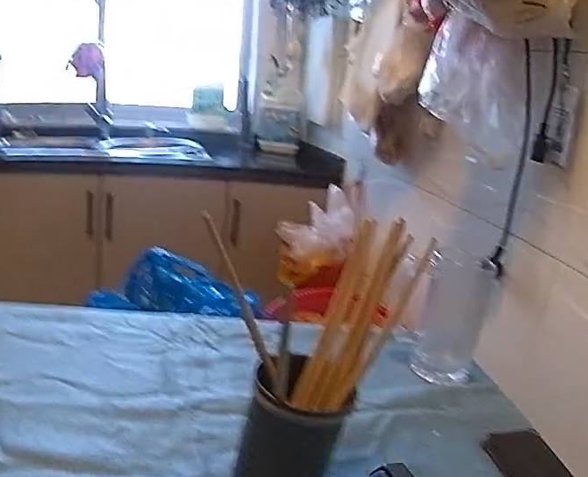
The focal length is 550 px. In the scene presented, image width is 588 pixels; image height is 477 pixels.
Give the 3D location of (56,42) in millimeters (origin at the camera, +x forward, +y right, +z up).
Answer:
(1897, -873, 798)

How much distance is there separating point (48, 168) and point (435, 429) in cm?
128.7

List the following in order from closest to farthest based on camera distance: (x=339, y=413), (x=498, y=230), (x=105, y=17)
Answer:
(x=339, y=413), (x=498, y=230), (x=105, y=17)

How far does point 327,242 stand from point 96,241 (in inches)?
26.19

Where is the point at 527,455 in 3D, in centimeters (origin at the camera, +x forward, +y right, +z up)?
(50.5, 25.8, -20.8)

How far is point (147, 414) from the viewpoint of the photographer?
1.556ft

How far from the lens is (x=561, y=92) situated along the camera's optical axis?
28.68 inches

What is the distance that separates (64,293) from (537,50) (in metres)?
1.398

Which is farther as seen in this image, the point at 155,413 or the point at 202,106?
the point at 202,106

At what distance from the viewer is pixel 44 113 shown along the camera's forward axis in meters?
1.926

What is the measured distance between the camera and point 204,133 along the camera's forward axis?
2049 mm

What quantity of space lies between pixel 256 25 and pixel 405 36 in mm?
1073

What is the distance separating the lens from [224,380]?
0.560m

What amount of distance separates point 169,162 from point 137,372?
1.060 m

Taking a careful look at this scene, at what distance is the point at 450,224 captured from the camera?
3.437ft

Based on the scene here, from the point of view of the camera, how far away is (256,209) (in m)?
1.614

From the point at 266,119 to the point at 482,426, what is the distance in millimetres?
1571

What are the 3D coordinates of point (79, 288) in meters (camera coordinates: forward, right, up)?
(1.531, -0.636, -0.145)

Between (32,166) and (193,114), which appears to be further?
(193,114)

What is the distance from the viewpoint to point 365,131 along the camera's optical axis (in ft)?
4.015

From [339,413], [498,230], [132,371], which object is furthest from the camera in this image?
[498,230]

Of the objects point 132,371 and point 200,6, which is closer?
point 132,371

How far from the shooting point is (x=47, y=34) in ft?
6.170
